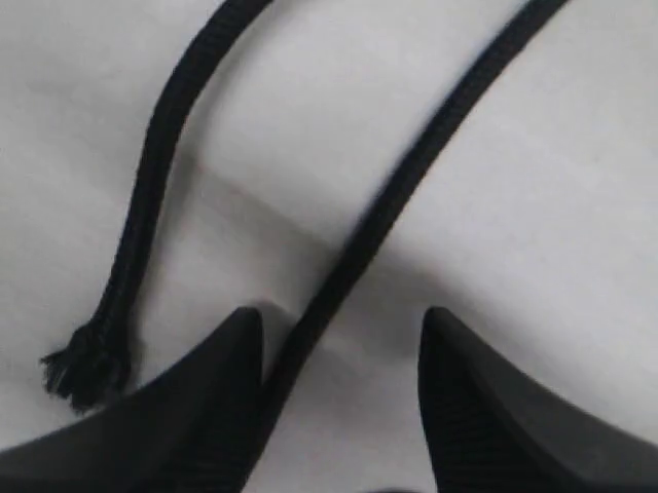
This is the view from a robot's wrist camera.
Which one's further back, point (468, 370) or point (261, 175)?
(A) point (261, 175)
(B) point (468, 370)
A

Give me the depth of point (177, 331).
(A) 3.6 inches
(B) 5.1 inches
B

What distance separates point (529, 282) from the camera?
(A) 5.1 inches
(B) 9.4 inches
A

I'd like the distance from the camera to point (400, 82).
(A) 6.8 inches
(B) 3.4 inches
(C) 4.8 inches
C

